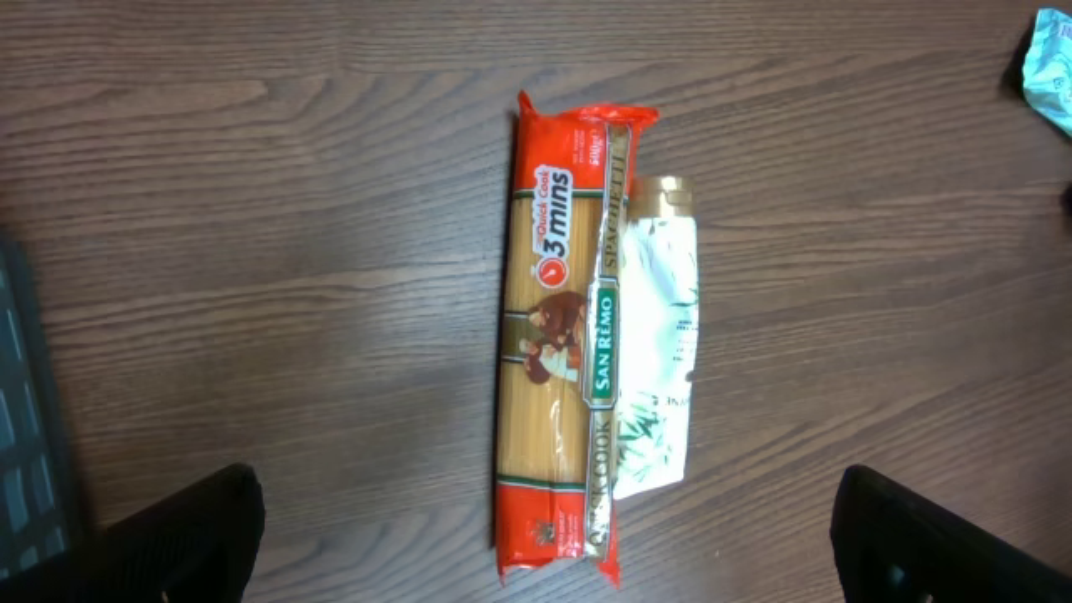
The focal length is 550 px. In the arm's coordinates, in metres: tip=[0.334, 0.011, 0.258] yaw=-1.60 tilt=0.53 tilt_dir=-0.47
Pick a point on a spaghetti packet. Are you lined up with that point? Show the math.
Spaghetti packet: pixel (575, 158)
Where the gripper would land: (435, 363)
Error right in the image: about 0.079 m
Error up in the image: about 0.128 m
Image right, in the arm's axes = (cos(yaw), sin(yaw)) = (cos(-1.60), sin(-1.60)) = (-0.029, -1.000)
Image up, in the arm's axes = (-sin(yaw), cos(yaw)) = (1.000, -0.029)
Move = error right * image right + error up * image up = 0.079 * (-0.029, -1.000) + 0.128 * (1.000, -0.029) = (0.126, -0.083) m
Goal = tip + move = (0.334, 0.011) + (0.126, -0.083) = (0.460, -0.072) m
Distance to move = sqrt(0.126^2 + (-0.083)^2) = 0.151 m
Lined up (within 0.02 m)? 0.151 >= 0.02, so no
